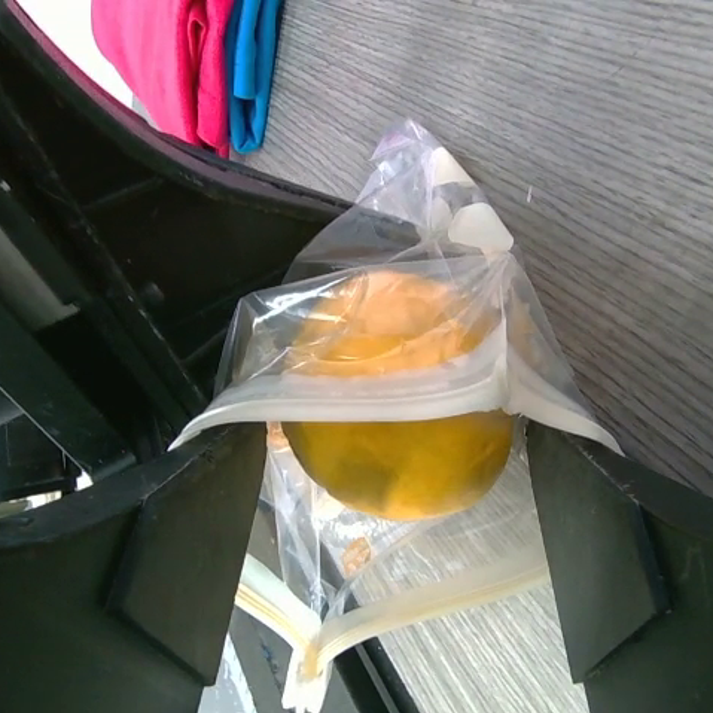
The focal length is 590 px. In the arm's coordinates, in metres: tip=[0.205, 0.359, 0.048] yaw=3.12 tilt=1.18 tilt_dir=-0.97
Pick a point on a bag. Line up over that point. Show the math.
Bag: at (402, 356)
Going straight down, the gripper lands at: (391, 426)
Offset right in the image ≈ 0.030 m
Offset up in the image ≈ 0.019 m
Image right, in the arm's axes = (cos(yaw), sin(yaw)) = (cos(3.12), sin(3.12)) = (-1.000, 0.022)
Image up, in the arm's axes = (-sin(yaw), cos(yaw)) = (-0.022, -1.000)
Move = offset right · image right + offset up · image up = 0.030 · (-1.000, 0.022) + 0.019 · (-0.022, -1.000) = (-0.030, -0.018) m
New position = tip + move = (0.205, 0.359) + (-0.030, -0.018) = (0.175, 0.341) m
Length of the move = √((-0.030)² + (-0.018)²) = 0.035 m
Lined up before the move (within 0.02 m)? 0.035 ≥ 0.02, so no
